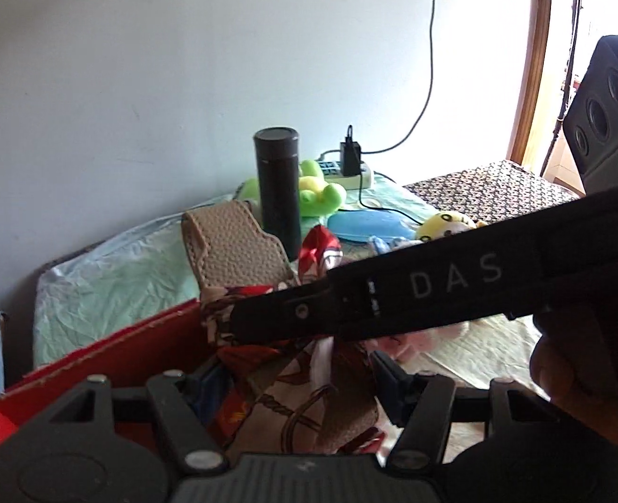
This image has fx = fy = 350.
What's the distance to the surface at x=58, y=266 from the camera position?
Around 535 millimetres.
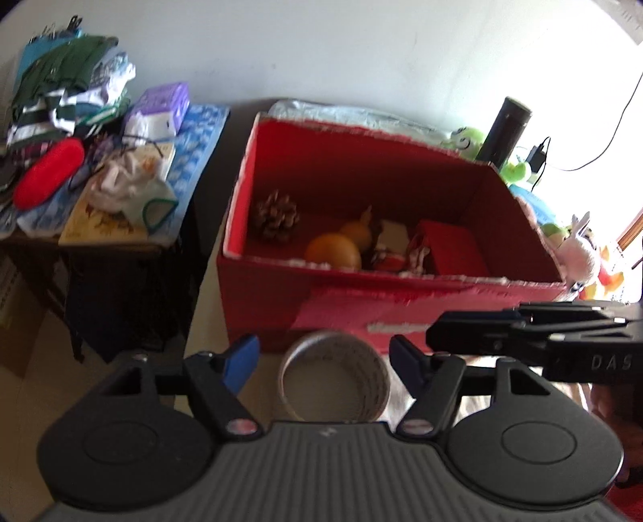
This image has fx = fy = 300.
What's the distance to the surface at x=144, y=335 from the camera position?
Around 823 millimetres.
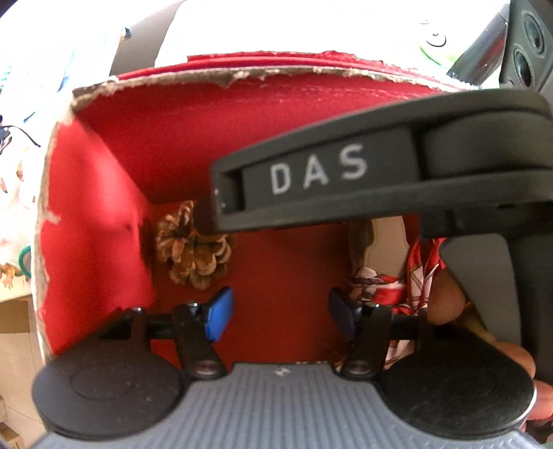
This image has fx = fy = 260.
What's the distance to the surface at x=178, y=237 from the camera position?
Around 148 millimetres.
